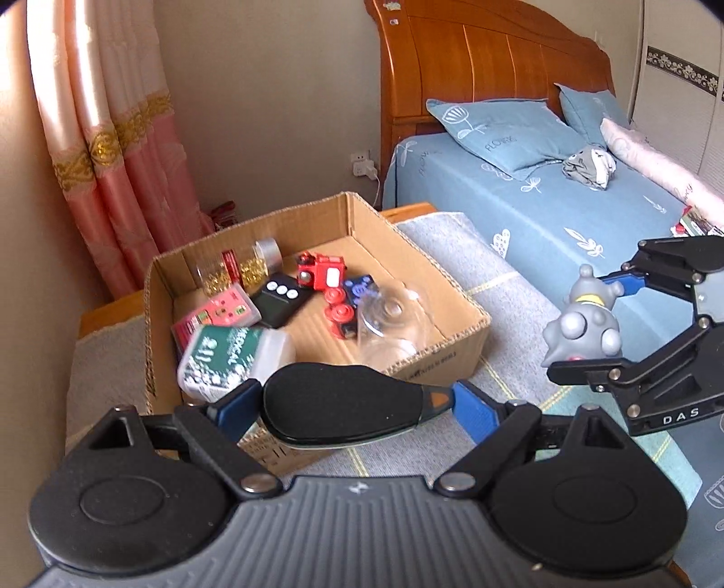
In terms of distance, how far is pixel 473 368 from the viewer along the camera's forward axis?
0.273 metres

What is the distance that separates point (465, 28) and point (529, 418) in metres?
1.419

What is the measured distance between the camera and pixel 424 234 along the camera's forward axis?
1.490 feet

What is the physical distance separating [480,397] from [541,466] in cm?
6.5

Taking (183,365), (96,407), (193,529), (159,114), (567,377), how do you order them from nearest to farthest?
(193,529) → (567,377) → (183,365) → (96,407) → (159,114)

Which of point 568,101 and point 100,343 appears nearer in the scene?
point 100,343

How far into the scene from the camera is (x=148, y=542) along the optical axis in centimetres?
3.7

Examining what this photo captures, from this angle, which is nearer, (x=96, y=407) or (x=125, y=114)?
(x=96, y=407)

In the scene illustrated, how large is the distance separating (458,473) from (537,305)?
350 millimetres

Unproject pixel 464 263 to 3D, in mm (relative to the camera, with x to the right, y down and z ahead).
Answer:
(133, -52, 409)

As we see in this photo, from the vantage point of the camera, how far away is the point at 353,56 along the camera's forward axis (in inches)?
38.11

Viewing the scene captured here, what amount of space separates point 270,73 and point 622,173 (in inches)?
54.84

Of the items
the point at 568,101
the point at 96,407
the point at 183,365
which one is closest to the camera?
the point at 183,365

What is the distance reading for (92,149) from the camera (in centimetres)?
32.4

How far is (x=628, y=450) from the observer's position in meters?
0.055

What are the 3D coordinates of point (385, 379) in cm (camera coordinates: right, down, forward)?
(1.2, 3.3, 14.7)

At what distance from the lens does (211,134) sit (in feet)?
3.130

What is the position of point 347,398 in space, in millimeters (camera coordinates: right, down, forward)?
(-5, 40, 141)

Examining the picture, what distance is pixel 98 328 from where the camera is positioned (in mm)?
336

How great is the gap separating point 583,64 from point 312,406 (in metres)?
2.111

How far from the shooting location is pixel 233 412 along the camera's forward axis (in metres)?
0.113

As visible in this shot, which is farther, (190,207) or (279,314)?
(190,207)

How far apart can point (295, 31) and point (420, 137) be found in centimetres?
58.1
